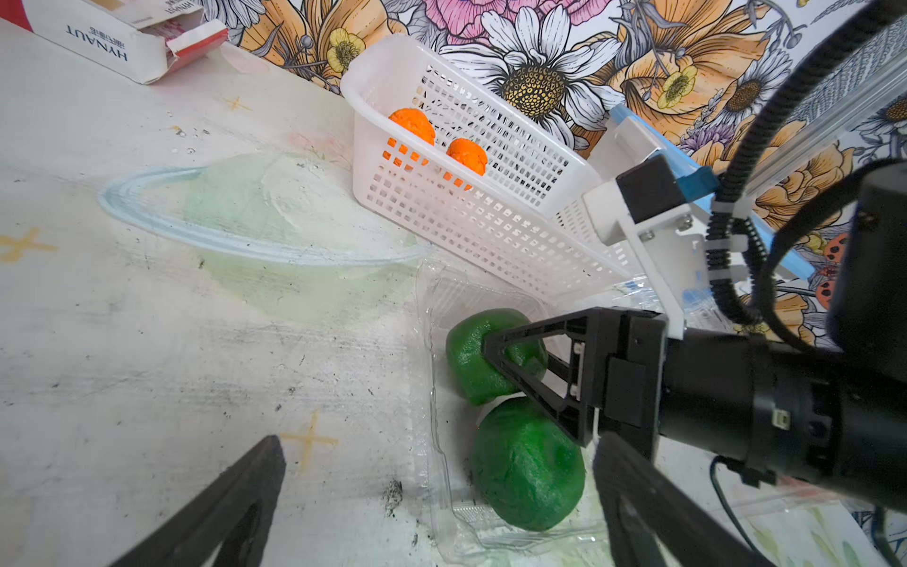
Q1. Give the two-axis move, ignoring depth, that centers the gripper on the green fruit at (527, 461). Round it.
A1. Right by 5 cm, down by 9 cm

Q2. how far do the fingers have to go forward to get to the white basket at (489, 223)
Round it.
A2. 22 cm

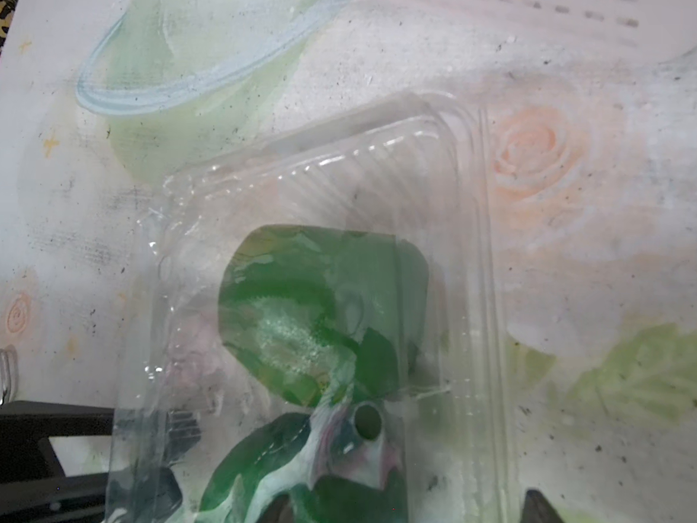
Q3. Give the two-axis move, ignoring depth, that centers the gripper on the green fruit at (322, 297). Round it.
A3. Left by 3 cm, up by 2 cm

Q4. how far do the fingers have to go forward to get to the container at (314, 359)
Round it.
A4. 4 cm

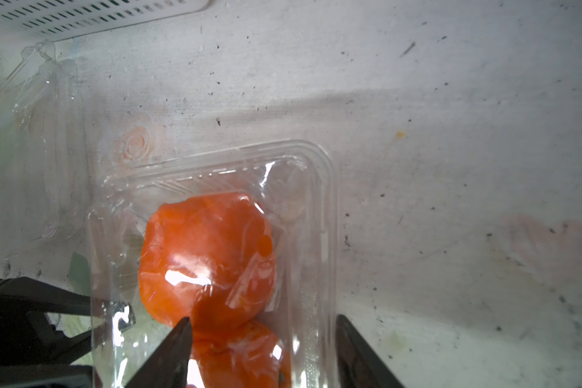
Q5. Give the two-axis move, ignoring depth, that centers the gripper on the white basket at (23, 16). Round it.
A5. Left by 23 cm, up by 14 cm

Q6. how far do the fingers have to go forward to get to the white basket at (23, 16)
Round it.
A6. 19 cm

